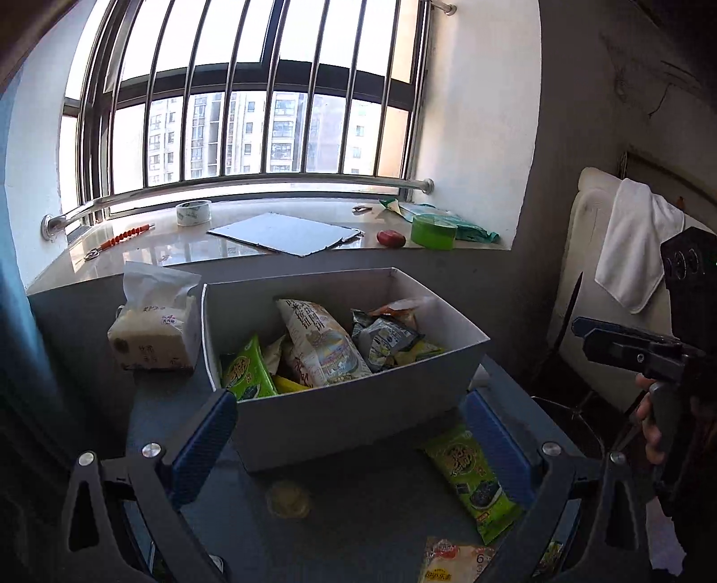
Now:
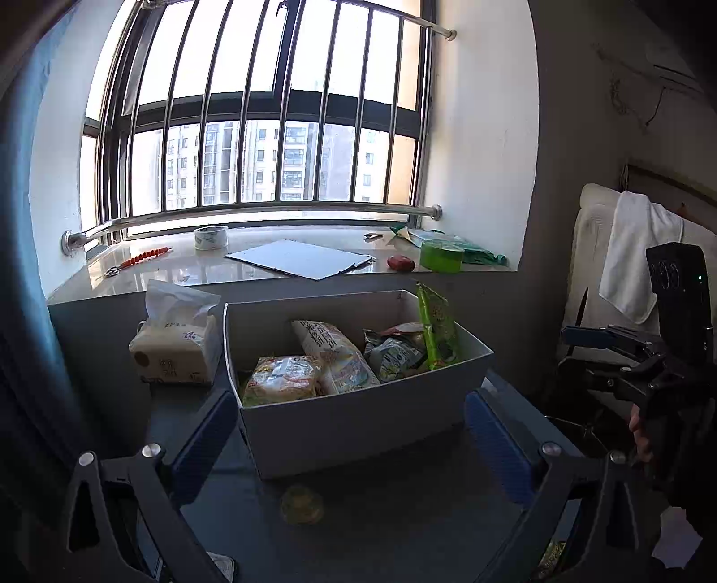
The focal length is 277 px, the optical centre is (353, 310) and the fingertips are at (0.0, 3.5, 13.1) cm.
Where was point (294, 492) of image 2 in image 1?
[281, 487]
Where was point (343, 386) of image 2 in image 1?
[332, 373]
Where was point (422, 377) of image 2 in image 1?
[415, 366]
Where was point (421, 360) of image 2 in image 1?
[413, 343]
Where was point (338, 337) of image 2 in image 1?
[326, 319]
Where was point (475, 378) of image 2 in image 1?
[470, 365]
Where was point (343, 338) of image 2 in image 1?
[332, 320]
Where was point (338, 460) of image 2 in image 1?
[327, 450]
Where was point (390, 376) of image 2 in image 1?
[380, 360]
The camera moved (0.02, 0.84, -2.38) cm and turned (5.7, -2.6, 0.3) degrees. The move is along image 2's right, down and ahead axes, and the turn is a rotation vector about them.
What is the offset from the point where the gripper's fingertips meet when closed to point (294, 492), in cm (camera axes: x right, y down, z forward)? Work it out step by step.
Same point in image 1: (281, 487)
Lens distortion: large, but it mostly cancels out here
Corrected for the turn = (281, 487) rotated by (-5.7, 2.6, -0.3) degrees = (291, 527)
Shift in y = 527 − 492 = 35 px
Pixels from centre = 527 − 310 = 217 px
Depth = (focal length × move down − pixels from centre × move ahead) ÷ shift = (277 × 0.84 − 217 × (-2.38)) ÷ 35 = (232.68 − (-516.46)) ÷ 35 = 749.14 ÷ 35 = 21.4 cm
Right of the camera ≈ -5.5 cm
Down from the camera ≈ 17.0 cm
From the fingertips = (right, down, depth) − fingertips = (-5.5, 17.0, 21.4) − (0.0, 3.5, 13.1) = (-5.5, 13.5, 8.3) cm
Would the fingertips close on that exact spot? no
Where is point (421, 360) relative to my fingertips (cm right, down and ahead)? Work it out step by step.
Same point in image 1: (413, 343)
Lens distortion: too large to triangulate
Depth ≈ 32.6 cm
Right of the camera ≈ 8.4 cm
Down from the camera ≈ 6.1 cm
From the fingertips = (right, down, depth) − fingertips = (8.4, 6.1, 32.6) − (0.0, 3.5, 13.1) = (8.4, 2.6, 19.5) cm
Would the fingertips close on that exact spot? no
